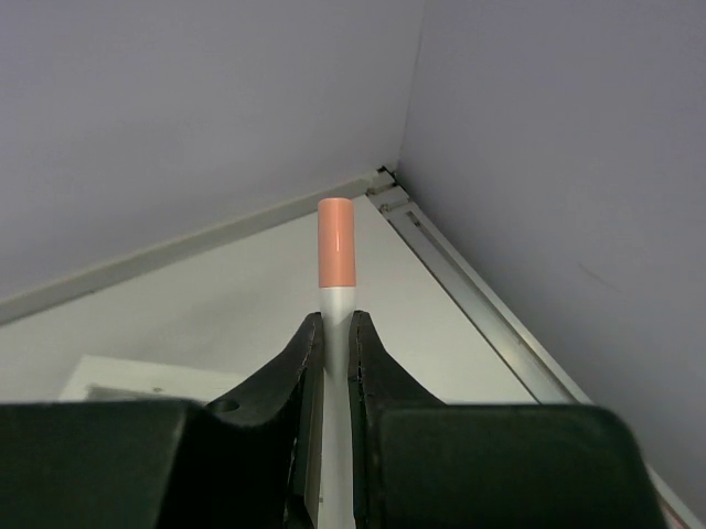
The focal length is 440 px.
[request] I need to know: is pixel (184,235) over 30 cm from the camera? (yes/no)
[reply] Yes.
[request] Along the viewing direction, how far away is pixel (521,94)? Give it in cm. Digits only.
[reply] 33.5
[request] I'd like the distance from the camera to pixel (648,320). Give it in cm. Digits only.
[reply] 30.9
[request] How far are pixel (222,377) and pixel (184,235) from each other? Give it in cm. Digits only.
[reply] 26.7
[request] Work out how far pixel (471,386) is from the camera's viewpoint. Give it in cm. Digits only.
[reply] 34.7
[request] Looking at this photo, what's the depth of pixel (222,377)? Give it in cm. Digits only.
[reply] 20.1
